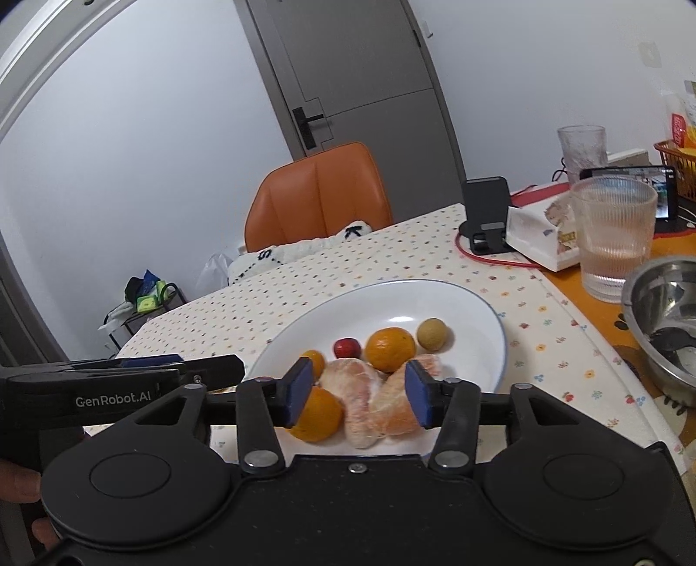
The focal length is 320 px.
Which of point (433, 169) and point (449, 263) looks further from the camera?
point (433, 169)

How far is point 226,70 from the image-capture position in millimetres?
1373

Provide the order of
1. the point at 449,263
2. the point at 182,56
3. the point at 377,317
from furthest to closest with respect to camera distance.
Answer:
the point at 182,56
the point at 449,263
the point at 377,317

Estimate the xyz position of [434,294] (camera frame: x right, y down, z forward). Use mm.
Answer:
(69, 5, 288)

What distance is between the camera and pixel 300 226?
92.6 cm

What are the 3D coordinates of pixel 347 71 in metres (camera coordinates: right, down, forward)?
(-0.053, -1.142, 1.439)

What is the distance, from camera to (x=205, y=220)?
173.4 centimetres

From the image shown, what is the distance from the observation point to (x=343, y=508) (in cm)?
4.5

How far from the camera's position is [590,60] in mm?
483

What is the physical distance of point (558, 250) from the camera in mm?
273

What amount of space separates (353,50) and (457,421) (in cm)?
184.1

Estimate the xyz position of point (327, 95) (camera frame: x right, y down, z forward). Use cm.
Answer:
(-15.8, -101.1, 149.2)

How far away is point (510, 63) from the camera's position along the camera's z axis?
32.32 inches

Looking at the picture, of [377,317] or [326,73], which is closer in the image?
[377,317]

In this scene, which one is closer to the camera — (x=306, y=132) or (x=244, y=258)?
(x=244, y=258)

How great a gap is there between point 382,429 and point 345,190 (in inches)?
28.25

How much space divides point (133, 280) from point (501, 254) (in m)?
2.108

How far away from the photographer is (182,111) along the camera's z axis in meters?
1.438

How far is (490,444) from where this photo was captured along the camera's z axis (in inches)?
6.86

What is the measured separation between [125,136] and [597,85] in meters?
2.236

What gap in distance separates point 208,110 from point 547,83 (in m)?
1.628

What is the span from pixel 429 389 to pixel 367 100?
1.753 metres

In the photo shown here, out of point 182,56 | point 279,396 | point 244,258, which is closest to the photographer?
point 279,396
